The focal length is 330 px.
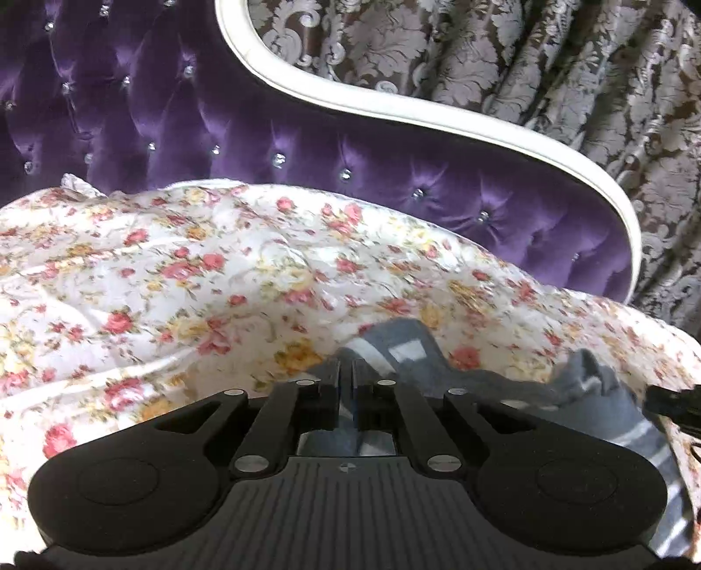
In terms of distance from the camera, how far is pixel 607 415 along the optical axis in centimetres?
22.4

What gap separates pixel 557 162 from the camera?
390 millimetres

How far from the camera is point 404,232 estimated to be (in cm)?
39.1

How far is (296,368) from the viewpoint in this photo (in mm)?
193

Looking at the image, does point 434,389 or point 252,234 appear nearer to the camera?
point 434,389

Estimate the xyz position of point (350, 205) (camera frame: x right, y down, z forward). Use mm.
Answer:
(5, -107, 391)

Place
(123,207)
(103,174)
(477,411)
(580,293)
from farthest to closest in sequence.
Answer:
(580,293) > (103,174) > (123,207) > (477,411)

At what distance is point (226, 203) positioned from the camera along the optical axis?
0.331 metres

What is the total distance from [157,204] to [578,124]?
1.996ft

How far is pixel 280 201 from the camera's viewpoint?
38.8cm

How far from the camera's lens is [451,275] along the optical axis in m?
0.365

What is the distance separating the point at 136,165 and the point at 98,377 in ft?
1.184

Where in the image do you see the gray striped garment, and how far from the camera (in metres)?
(412,351), 0.222 metres

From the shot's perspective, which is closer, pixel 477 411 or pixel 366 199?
pixel 477 411

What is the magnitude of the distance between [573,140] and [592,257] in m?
0.193

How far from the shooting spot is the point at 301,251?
1.032ft

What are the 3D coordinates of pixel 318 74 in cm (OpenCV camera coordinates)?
(-4.2, -32.7, 41.0)

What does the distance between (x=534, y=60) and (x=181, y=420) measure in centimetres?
53.8
